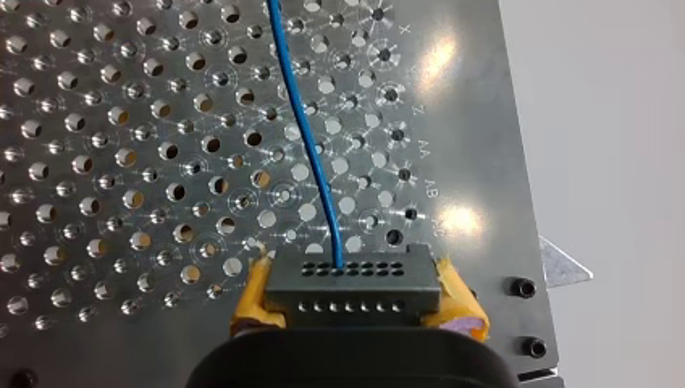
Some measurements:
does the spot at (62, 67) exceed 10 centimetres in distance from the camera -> yes
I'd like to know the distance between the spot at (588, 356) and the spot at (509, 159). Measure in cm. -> Around 11.8 centimetres.
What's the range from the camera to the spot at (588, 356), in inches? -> Maybe 10.5 inches.
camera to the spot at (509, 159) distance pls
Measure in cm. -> Its depth is about 24.5 centimetres.
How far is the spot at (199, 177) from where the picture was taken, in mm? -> The depth is 233 millimetres.
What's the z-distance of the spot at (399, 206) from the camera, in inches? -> 9.5 inches from the camera.
